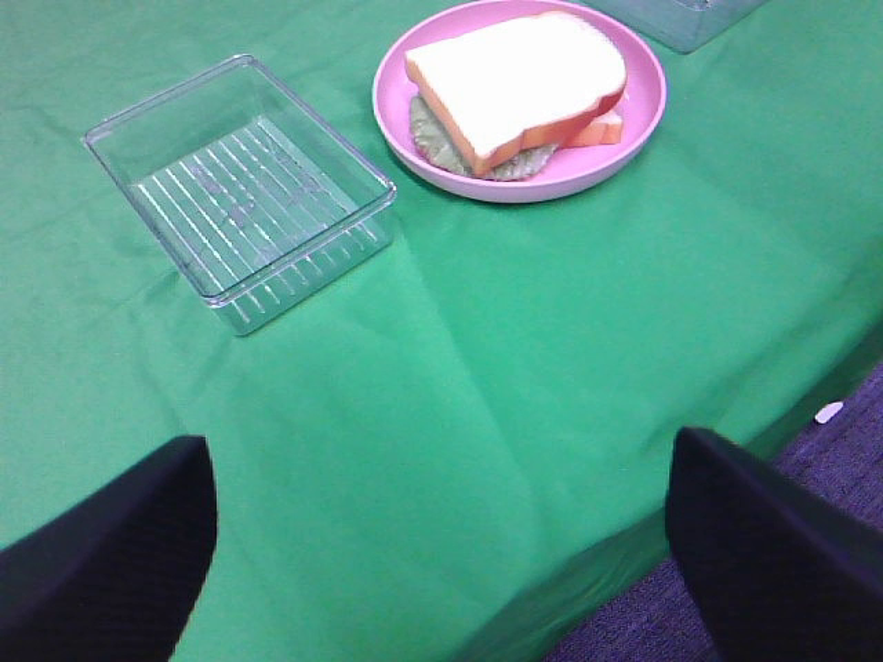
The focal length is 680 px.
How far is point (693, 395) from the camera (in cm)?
38.1
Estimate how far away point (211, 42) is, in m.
0.597
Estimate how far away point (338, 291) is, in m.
0.433
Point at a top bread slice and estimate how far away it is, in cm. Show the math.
Position in the image: (513, 86)
Endpoints: (436, 116), (615, 47)
Size in pixels = √((615 - 436)² + (116 - 47)²) = 192 px
Real size ≈ 13.7 cm
Depth = focal length × real size / size in pixels = 680 × 13.7 / 192 = 48.5 cm
